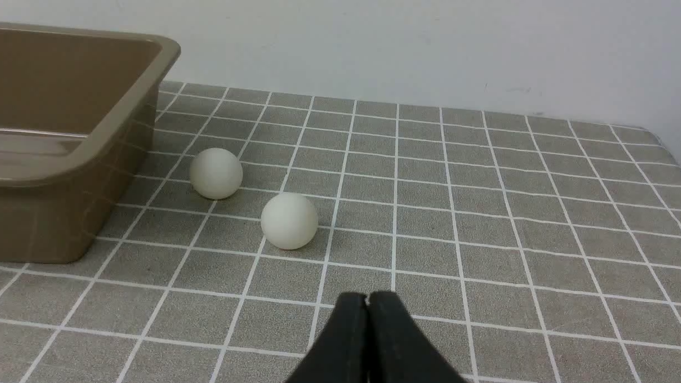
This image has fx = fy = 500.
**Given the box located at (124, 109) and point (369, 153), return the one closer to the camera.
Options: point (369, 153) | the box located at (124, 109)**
the box located at (124, 109)

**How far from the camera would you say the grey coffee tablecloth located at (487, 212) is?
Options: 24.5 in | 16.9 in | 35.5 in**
16.9 in

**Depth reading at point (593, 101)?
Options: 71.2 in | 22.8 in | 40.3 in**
22.8 in

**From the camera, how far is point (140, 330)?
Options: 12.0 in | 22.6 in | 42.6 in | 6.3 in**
12.0 in

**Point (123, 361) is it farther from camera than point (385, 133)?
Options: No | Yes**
No

